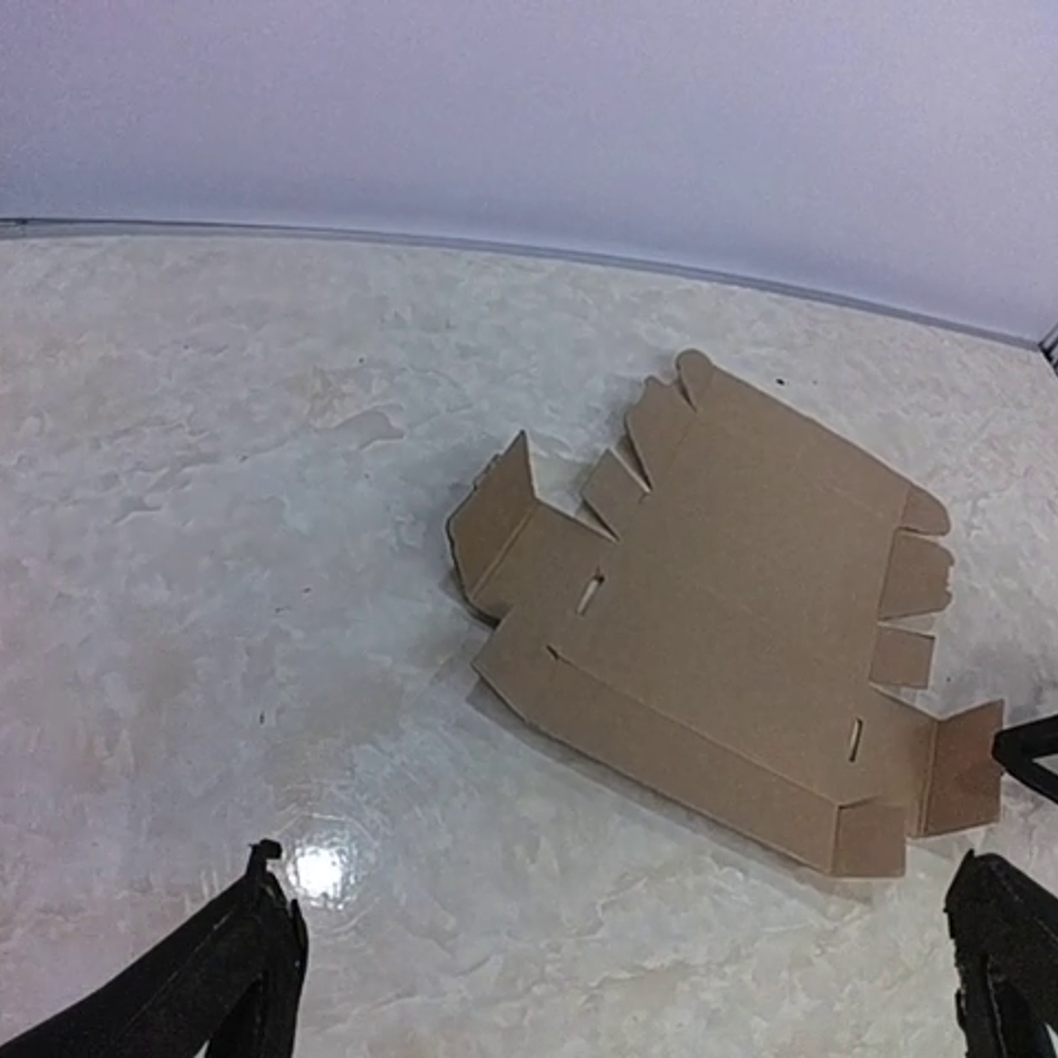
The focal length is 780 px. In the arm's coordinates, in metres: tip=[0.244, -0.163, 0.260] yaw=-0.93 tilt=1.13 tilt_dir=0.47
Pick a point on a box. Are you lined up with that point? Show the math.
Box: pixel (695, 633)
Going straight down, the gripper lands at: (423, 992)
Offset right in the picture: about 0.137 m
Offset up in the picture: about 0.200 m
Picture right, in the arm's axes = (cos(yaw), sin(yaw)) = (cos(-0.93), sin(-0.93)) = (0.598, -0.802)
Picture up, in the arm's axes = (-sin(yaw), cos(yaw)) = (0.802, 0.598)
Move = offset right * picture right + offset up * picture up = 0.137 * (0.598, -0.802) + 0.200 * (0.802, 0.598) = (0.242, 0.010) m
Target = tip + move = (0.244, -0.163) + (0.242, 0.010) = (0.486, -0.153) m
Length of the move = sqrt(0.242^2 + 0.010^2) = 0.242 m
Lined up (within 0.02 m)? 0.242 >= 0.02, so no
